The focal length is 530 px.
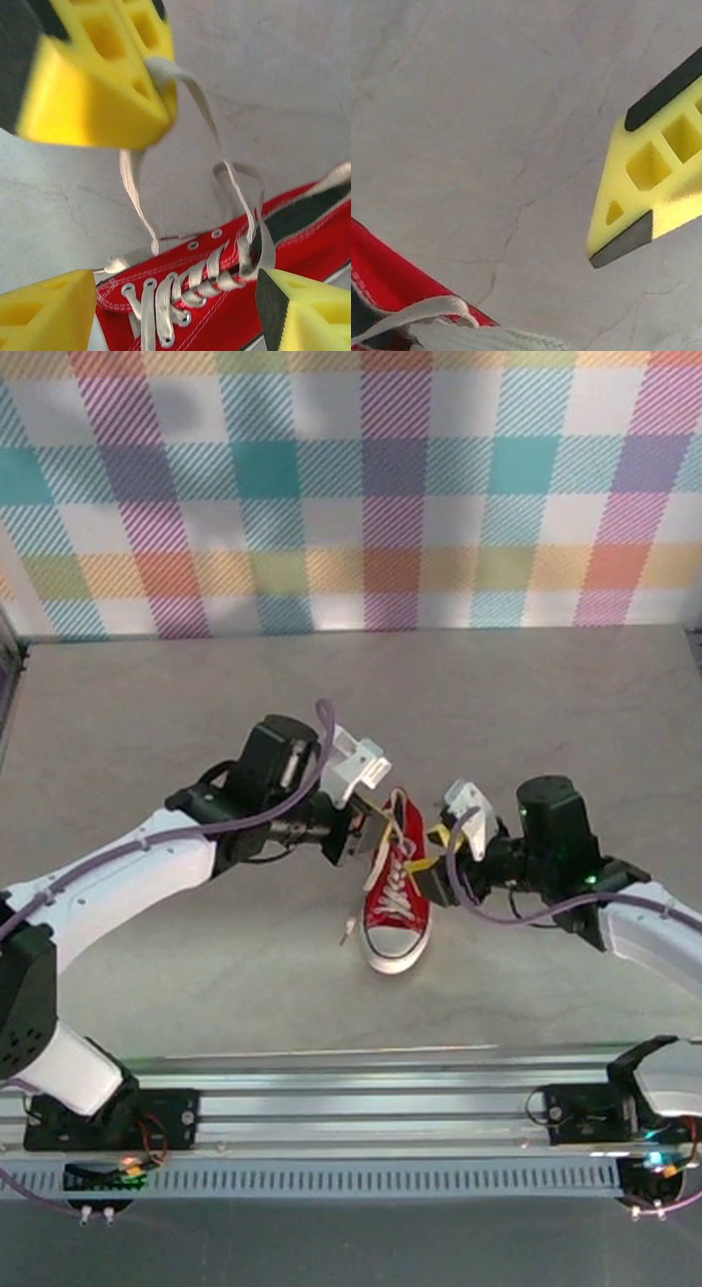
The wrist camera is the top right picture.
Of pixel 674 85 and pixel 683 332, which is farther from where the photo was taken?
pixel 683 332

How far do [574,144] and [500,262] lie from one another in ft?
0.307

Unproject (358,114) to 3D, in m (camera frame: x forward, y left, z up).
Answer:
(0.299, 0.092, 0.033)

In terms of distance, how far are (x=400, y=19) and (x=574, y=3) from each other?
0.424 feet

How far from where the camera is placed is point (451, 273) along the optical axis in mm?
273

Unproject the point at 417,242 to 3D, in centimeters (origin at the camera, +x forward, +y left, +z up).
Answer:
(27.5, 5.5, -3.4)

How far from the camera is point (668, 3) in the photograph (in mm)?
428

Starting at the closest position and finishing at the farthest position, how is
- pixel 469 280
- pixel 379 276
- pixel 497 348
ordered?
pixel 497 348 → pixel 379 276 → pixel 469 280

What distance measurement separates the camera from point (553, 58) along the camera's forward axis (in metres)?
0.362

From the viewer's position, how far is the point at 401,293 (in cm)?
22.4

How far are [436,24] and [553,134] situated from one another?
0.335 feet

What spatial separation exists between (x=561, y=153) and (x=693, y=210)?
18.0 centimetres

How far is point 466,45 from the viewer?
34.4cm

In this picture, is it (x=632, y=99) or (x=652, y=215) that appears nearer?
(x=652, y=215)

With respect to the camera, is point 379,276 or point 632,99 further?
point 632,99

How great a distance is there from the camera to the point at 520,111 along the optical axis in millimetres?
333

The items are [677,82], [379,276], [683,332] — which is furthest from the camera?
[683,332]

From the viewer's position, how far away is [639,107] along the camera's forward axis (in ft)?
0.454

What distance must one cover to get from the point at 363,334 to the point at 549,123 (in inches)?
7.45

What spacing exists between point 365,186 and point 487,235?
0.068 metres

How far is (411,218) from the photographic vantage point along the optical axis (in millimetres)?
280

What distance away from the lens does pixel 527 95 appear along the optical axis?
1.118 ft

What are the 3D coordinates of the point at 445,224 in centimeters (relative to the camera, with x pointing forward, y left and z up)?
(28.4, 4.3, -2.6)
